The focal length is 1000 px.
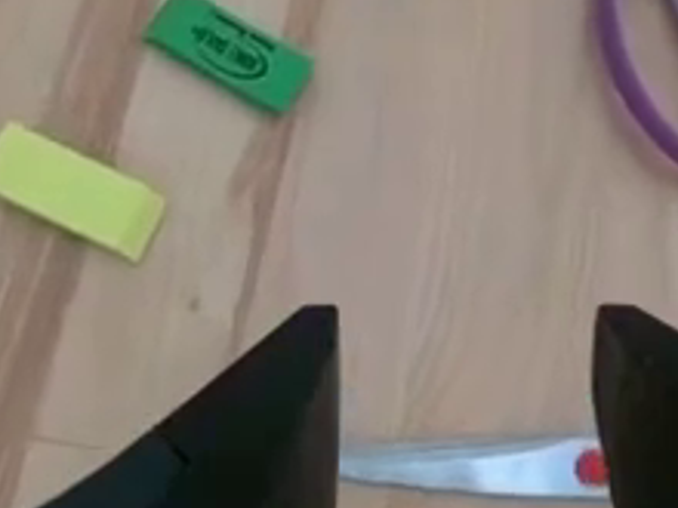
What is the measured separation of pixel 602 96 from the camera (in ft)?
0.986

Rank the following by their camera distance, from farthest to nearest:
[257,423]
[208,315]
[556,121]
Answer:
[556,121] → [208,315] → [257,423]

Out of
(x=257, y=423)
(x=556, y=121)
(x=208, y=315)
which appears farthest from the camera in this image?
(x=556, y=121)

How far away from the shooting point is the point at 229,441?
74 mm

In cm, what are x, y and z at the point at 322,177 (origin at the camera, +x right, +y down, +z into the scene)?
(-0.5, -2.2, 28.6)

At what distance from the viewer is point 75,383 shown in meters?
0.267

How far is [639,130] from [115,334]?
0.538ft

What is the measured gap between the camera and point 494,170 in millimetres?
292

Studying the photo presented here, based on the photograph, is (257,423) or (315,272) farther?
(315,272)

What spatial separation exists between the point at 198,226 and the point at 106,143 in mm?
36

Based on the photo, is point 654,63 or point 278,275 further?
point 654,63

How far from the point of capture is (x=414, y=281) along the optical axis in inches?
11.09

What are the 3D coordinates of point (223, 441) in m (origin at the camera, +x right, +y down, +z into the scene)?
(-0.008, 0.013, 0.074)

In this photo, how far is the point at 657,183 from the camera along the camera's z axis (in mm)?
295

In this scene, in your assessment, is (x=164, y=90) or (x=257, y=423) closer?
(x=257, y=423)

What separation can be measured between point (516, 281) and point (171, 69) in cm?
11.7

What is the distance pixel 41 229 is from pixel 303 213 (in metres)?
0.072

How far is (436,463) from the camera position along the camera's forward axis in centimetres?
26.7

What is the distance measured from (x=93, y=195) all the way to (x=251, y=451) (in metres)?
0.210

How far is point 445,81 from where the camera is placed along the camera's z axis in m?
0.297

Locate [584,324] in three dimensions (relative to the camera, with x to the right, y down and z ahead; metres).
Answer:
(0.069, 0.020, 0.283)

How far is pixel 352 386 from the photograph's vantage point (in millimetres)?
273

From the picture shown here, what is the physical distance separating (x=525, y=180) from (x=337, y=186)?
55 millimetres
